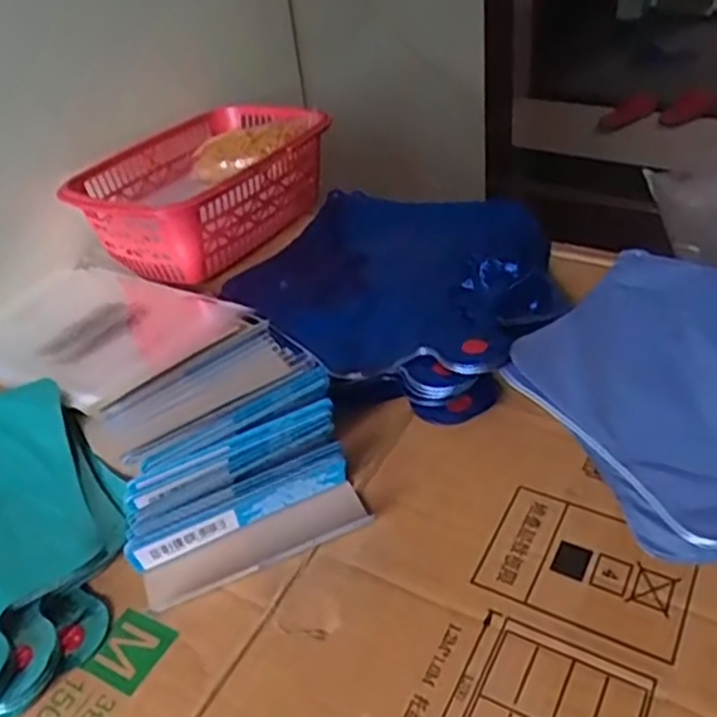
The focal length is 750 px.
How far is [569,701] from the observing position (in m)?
0.307

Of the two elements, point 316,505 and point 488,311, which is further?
point 488,311

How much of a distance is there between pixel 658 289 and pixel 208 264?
0.331 metres

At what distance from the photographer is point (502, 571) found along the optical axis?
0.355 m

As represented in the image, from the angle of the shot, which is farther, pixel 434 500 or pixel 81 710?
pixel 434 500

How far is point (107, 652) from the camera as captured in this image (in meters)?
0.345

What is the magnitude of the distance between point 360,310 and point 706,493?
10.42 inches

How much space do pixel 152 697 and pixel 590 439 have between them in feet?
0.833

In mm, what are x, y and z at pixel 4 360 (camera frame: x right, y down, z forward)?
(-255, 1, 545)

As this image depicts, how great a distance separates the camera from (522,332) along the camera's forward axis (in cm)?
48.1

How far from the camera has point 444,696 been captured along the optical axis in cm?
31.2

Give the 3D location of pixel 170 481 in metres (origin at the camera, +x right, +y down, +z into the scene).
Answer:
(-0.096, 0.063, 0.387)

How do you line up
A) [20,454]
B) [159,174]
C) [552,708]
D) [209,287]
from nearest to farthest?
[552,708], [20,454], [209,287], [159,174]

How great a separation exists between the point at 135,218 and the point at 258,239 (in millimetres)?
112

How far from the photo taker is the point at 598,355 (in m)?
0.459

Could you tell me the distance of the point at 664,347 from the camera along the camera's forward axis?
1.523 feet

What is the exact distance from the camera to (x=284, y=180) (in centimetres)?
62.7

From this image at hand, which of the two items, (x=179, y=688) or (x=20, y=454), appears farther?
(x=20, y=454)

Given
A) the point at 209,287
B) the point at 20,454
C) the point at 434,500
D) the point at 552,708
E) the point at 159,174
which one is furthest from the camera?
the point at 159,174

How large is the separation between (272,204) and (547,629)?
0.415 metres

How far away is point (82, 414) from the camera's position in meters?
0.463

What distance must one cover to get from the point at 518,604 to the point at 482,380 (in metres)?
0.141

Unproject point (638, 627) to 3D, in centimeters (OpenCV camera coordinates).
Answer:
(12.2, 11.7, 32.9)
